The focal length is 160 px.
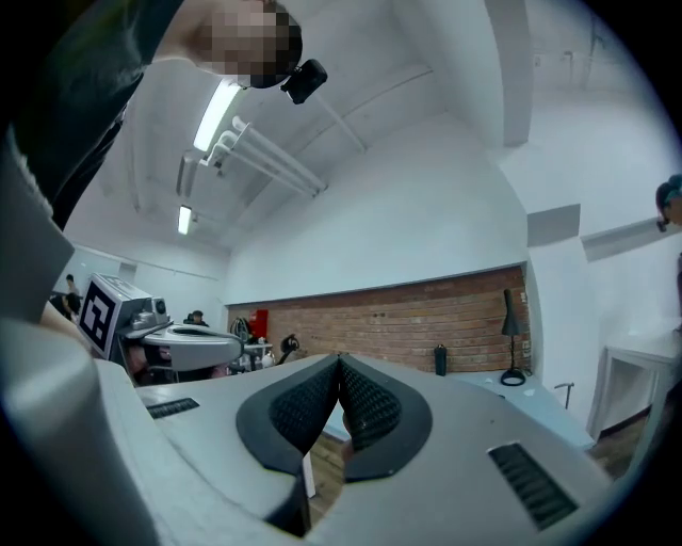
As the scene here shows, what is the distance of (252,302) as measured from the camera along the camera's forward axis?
8.549 ft

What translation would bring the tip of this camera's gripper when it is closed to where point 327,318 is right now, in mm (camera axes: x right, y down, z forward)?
(-115, 442, 1526)

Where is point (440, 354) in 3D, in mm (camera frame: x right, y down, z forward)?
(647, 536, 861)

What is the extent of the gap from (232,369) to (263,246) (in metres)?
2.096

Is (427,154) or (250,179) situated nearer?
(427,154)

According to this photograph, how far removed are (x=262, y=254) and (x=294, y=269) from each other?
110.6 centimetres

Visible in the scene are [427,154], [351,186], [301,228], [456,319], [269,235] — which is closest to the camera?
[456,319]

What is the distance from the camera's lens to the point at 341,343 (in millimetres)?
1454

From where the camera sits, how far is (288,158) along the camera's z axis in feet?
5.127

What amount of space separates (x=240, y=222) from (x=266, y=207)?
0.913 m

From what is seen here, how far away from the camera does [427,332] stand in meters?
1.028

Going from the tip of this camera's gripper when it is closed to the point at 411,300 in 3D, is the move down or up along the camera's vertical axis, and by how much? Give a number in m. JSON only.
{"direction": "down", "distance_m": 0.172}

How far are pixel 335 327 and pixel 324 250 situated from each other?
2.654 ft

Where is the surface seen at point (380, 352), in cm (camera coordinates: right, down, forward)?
(33.8, 66.4, 120.4)

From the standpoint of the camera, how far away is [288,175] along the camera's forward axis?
172.8cm

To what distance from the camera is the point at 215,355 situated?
12.5 centimetres

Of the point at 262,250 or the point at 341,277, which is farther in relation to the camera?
the point at 262,250

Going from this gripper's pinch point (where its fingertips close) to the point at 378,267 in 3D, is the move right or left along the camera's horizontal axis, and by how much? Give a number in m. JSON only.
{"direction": "right", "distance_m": 0.320}

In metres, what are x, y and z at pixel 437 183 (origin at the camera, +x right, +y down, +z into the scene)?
(0.776, -0.687, 1.068)

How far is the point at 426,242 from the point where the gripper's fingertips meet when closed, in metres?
1.161

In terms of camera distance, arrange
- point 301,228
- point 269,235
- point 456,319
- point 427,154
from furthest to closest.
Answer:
point 269,235 > point 301,228 > point 427,154 > point 456,319

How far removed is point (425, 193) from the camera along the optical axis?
1.118 meters

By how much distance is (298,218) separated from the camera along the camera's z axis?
217.7cm

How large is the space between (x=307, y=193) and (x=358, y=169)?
76.0 cm

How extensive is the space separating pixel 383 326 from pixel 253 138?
2.220 meters

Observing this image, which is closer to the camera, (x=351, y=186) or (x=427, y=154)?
(x=427, y=154)

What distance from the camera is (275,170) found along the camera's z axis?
5.700ft
